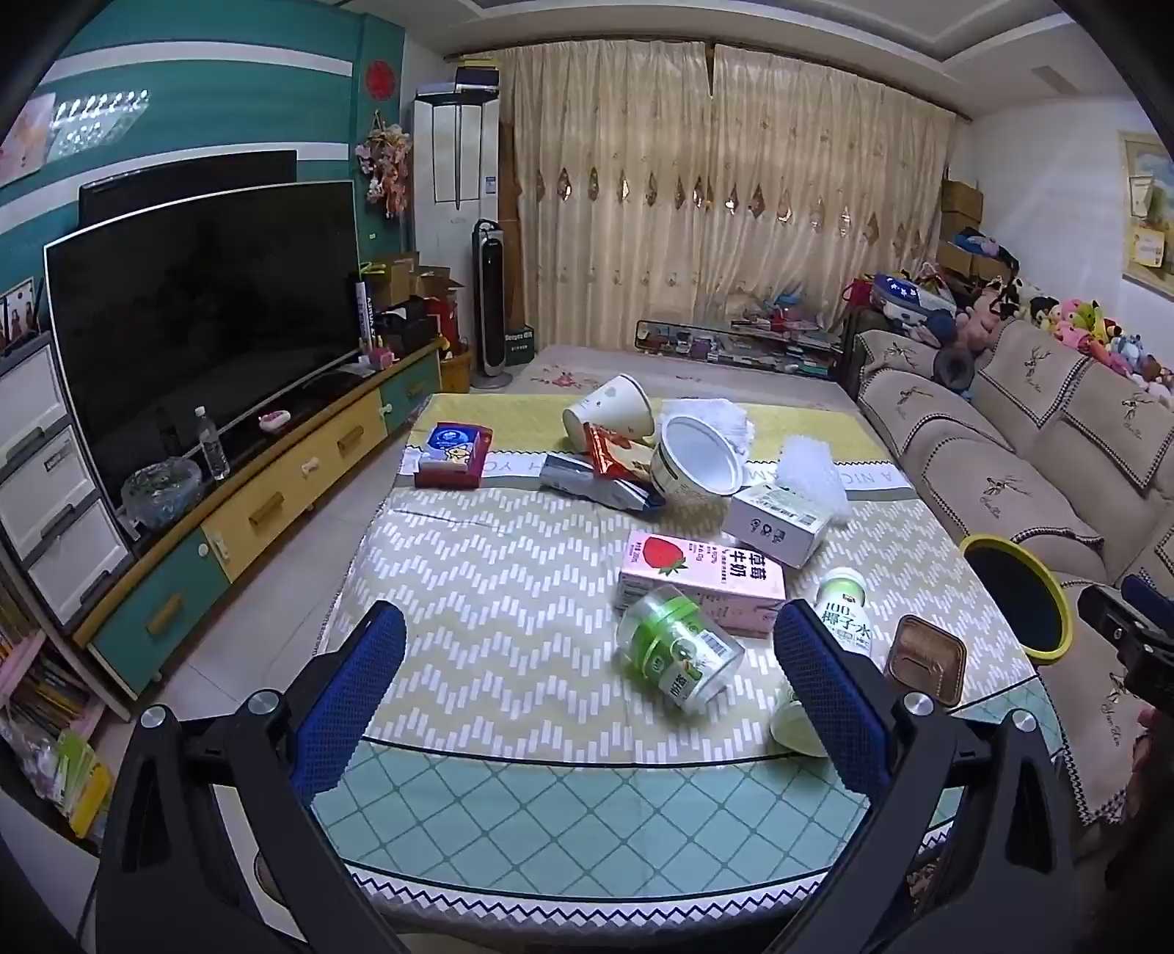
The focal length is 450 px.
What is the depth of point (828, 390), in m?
2.229
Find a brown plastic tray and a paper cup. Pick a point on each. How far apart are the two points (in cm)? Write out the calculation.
Brown plastic tray: at (927, 657), depth ≈ 26.4 cm
Paper cup: at (610, 412), depth ≈ 48.5 cm
Offset across the image ≈ 32.9 cm
Depth offset = 48.5 - 26.4 = 22.1 cm
Total distance = sqrt(offset across the image^2 + depth offset^2) = sqrt(32.9^2 + 22.1^2) = 39.6 cm
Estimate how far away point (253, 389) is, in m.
1.342
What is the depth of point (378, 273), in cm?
178.7
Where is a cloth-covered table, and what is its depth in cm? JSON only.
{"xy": [514, 793], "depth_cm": 20.6}
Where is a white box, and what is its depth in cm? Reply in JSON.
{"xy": [782, 525], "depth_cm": 30.9}
